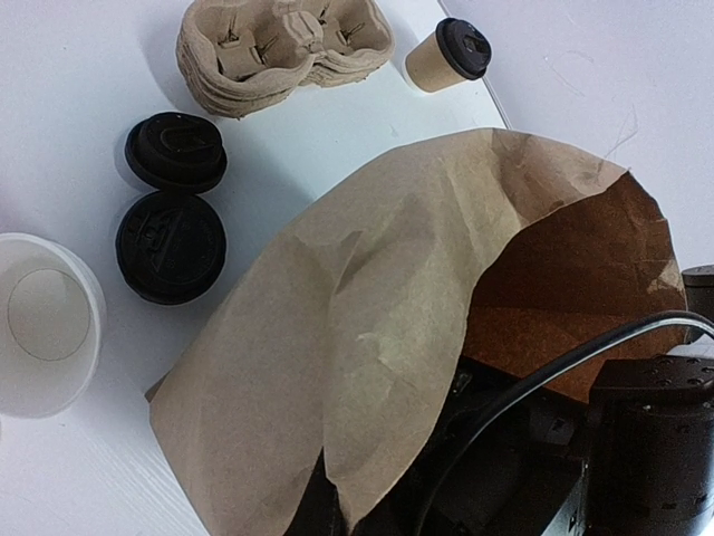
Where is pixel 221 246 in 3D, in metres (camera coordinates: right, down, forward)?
(-0.098, -0.012, 0.288)

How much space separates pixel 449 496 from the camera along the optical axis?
110 millimetres

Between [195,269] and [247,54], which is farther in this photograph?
[247,54]

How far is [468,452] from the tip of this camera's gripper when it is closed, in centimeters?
6.2

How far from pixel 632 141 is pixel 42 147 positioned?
2.615ft

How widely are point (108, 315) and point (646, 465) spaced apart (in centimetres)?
35.2

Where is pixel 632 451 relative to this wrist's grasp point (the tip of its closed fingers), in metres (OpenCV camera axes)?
(0.111, 0.021, 0.012)

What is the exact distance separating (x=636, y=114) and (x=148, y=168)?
0.686m

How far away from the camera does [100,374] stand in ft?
0.845

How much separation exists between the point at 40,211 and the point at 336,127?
0.312 metres

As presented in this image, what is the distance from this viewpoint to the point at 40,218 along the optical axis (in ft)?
0.782

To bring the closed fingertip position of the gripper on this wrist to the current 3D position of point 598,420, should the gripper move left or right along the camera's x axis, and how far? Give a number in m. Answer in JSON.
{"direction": "right", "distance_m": 0.104}

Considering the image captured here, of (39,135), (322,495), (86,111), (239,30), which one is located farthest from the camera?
(239,30)

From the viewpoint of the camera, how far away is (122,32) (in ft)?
0.912

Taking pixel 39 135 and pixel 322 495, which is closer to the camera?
pixel 322 495

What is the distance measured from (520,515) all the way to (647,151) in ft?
2.154

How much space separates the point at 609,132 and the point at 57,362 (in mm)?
781

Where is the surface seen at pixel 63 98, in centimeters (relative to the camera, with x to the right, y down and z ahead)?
(-25.0, -14.3, 24.9)

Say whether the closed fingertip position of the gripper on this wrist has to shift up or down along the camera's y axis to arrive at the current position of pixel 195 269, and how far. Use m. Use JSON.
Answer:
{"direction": "up", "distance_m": 0.046}

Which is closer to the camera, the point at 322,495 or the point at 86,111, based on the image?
the point at 322,495

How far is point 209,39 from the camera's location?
0.906 ft

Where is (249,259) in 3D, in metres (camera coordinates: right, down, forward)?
(-0.089, -0.002, 0.341)

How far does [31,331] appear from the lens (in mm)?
193

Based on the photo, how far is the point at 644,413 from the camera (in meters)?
0.104

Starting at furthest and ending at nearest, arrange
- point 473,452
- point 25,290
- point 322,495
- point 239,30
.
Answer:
point 239,30 → point 25,290 → point 473,452 → point 322,495

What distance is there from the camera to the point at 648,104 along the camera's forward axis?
0.441 metres

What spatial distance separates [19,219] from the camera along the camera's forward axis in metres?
0.227
